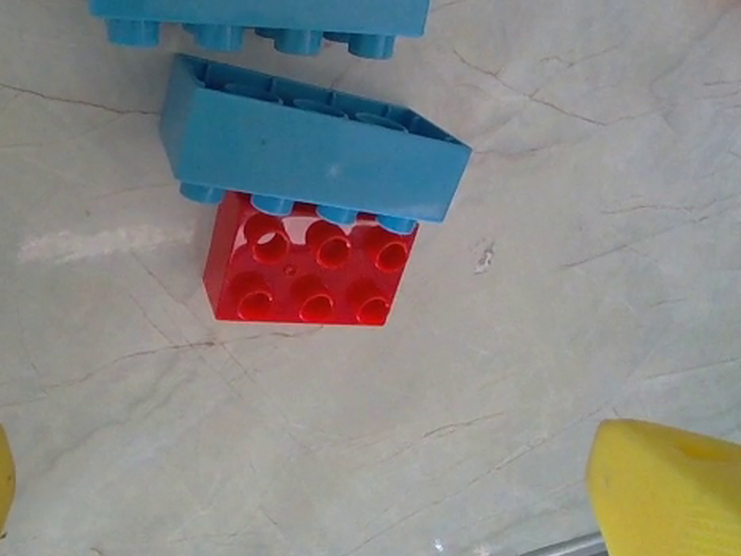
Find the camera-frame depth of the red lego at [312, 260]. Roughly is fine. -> 151 millimeters
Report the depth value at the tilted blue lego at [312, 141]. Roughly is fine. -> 126 millimeters
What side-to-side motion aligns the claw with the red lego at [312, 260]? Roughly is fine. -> right by 4 millimeters
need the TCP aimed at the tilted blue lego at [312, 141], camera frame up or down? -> up
